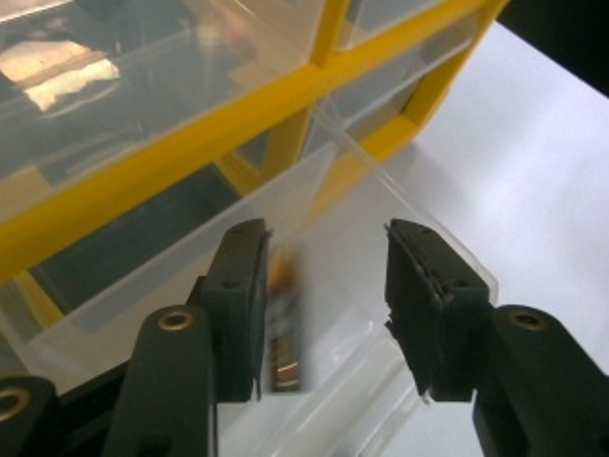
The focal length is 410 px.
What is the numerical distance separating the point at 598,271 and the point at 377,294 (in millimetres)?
163

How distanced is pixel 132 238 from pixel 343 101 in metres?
0.128

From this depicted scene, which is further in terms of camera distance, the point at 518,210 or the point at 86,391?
the point at 518,210

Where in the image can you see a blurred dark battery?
(284,322)

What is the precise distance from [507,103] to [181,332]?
1.187ft

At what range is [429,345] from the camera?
3.22 inches

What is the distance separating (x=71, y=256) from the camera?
19.9cm

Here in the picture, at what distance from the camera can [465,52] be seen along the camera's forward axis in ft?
0.757

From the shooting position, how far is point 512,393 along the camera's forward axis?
63 mm

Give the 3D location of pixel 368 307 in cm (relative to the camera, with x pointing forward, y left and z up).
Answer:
(23.4, -3.5, -4.4)

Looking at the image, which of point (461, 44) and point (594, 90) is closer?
point (461, 44)

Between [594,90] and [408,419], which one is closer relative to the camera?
[408,419]

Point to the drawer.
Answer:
[170, 286]

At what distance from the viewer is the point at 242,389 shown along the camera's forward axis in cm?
7.8

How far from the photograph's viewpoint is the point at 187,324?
0.226 ft

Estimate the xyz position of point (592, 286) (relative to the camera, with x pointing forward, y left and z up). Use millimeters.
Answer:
(278, -189, -38)

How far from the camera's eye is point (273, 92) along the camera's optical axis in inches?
5.22

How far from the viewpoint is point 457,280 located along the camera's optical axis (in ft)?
0.260

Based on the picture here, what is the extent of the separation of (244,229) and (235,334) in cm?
3.4
